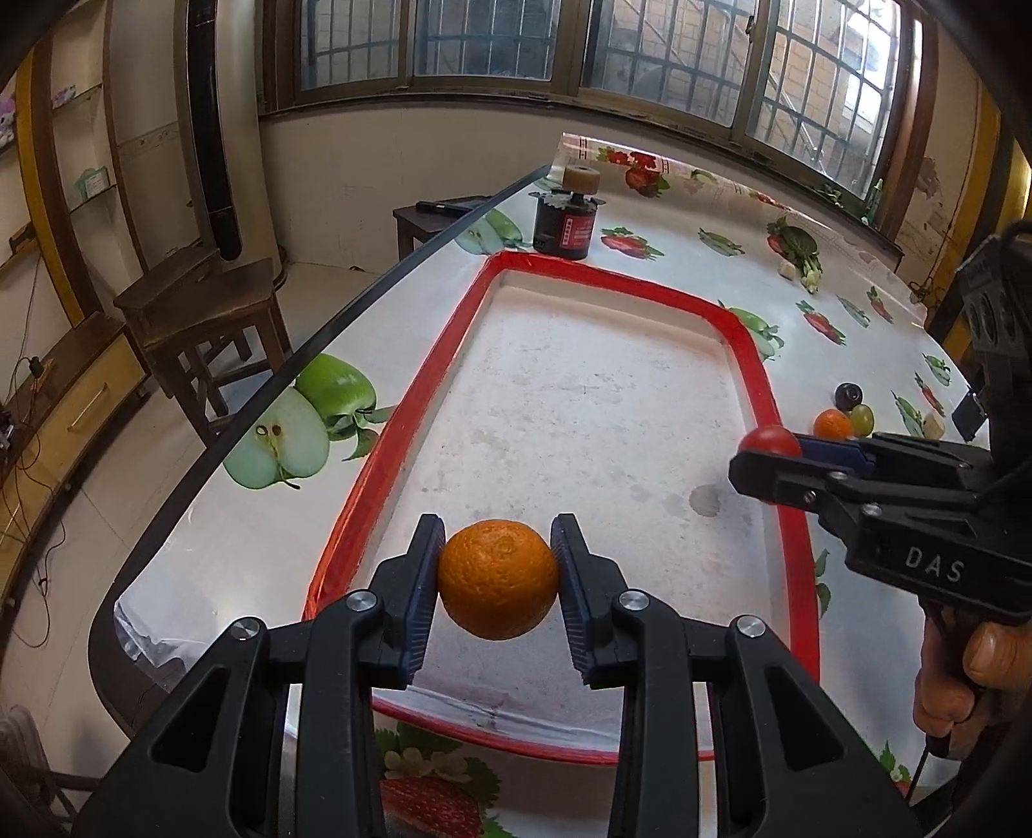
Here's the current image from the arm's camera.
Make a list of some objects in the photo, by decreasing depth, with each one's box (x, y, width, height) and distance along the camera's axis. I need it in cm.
- dark wooden stool: [393, 196, 97, 64], 105.6 cm
- dark wooden stool: [139, 259, 152, 186], 76.4 cm
- white tray with red border: [305, 251, 514, 512], 22.9 cm

